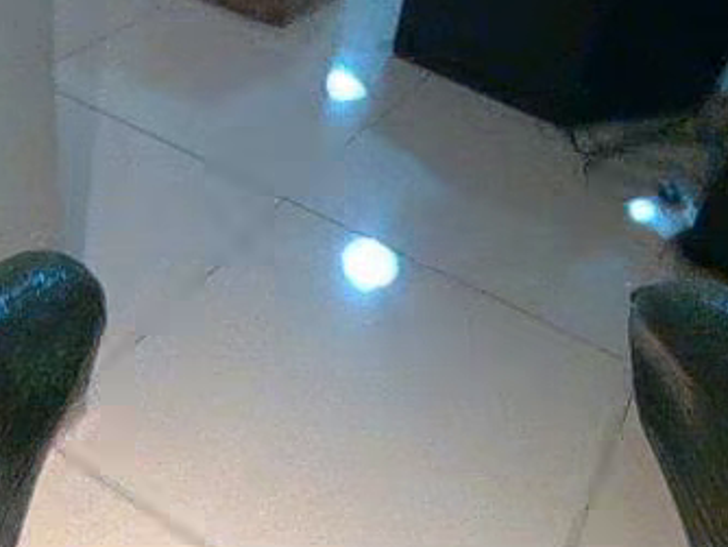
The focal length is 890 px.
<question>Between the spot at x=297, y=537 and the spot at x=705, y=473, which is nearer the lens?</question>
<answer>spot at x=705, y=473</answer>
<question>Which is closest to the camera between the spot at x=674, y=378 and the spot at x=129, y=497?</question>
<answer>spot at x=674, y=378</answer>
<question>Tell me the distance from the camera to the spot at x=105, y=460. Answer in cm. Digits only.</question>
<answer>97.1</answer>
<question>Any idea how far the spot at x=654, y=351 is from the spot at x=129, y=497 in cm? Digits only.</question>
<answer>92.4</answer>
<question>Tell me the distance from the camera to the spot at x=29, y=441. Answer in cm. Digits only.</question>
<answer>8.5</answer>
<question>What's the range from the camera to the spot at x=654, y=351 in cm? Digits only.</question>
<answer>10.0</answer>
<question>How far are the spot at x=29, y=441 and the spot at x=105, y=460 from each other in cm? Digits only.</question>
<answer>94.2</answer>
